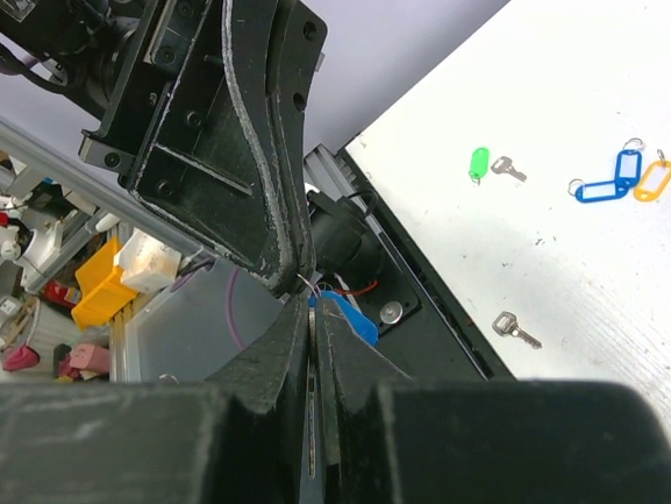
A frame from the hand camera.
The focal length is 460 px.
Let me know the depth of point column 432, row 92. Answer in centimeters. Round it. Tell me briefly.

Point column 432, row 92 sits about 71 centimetres away.

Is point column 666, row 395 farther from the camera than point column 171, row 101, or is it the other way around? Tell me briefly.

Point column 666, row 395, I'd say.

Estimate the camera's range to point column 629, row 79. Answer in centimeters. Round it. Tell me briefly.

53 centimetres.

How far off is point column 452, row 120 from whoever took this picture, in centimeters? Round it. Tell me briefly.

Maybe 66 centimetres.

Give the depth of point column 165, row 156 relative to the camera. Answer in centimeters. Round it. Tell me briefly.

18 centimetres, roughly.

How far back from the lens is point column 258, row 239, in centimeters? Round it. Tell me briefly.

15 centimetres, roughly.

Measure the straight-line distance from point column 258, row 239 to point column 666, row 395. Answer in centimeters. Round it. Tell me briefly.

It comes to 39 centimetres.

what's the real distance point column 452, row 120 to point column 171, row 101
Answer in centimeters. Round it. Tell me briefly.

Roughly 56 centimetres in a straight line.

